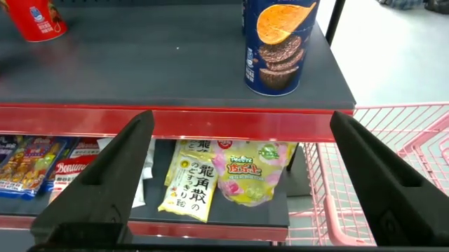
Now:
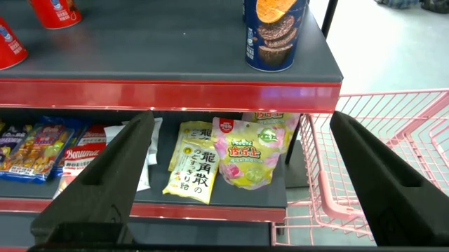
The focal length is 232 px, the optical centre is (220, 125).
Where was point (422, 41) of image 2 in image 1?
[426, 43]
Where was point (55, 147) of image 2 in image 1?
[45, 159]
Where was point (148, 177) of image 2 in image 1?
[143, 192]
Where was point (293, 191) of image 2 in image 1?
[295, 200]
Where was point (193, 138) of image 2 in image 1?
[191, 151]
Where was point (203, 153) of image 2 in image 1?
[201, 167]
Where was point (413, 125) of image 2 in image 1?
[423, 138]
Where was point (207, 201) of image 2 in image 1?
[205, 219]
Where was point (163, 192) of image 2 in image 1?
[159, 209]
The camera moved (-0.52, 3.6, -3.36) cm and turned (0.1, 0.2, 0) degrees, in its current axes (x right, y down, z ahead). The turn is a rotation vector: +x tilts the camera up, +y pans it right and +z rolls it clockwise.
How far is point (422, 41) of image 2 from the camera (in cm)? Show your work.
In image 1: (426, 43)
Lens distortion: small
Without the rotation = (426, 43) rotated by (-0.1, -0.2, 0) degrees = (424, 44)
Parallax in y = 44 - 41 = 3 px, too small to triangulate
Estimated depth ≈ 223.4 cm
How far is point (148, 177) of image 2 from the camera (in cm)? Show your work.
In image 1: (143, 192)
Lens distortion: small
Without the rotation = (143, 192) rotated by (-0.1, -0.2, 0) degrees = (142, 193)
Parallax in y = 193 - 177 = 16 px
Pixels from centre = 193 - 125 = 68 px
Depth = (focal length × move down - pixels from centre × move ahead) / parallax = (232 × 3.6 - 68 × (-3.36)) / 16 = (835.2 - (-228.48)) / 16 = 1063.68 / 16 = 66.5 cm
